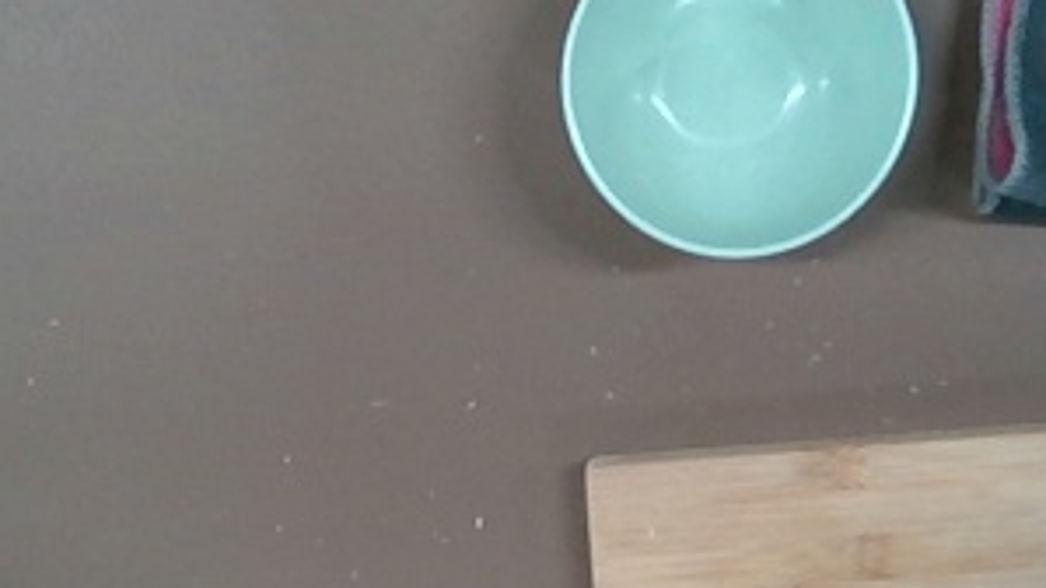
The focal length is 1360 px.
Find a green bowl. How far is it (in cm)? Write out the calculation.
Position in the image: (743, 43)
Edges: (564, 77), (914, 77)
Size in the image = 914 - 564 = 350 px
Actual size ≈ 11.8 cm
Distance = focal length * actual size / size in the image = 1360 * 11.8 / 350 = 45.9 cm
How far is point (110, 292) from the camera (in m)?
0.532
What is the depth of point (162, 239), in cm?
52.7
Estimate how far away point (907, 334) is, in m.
0.522
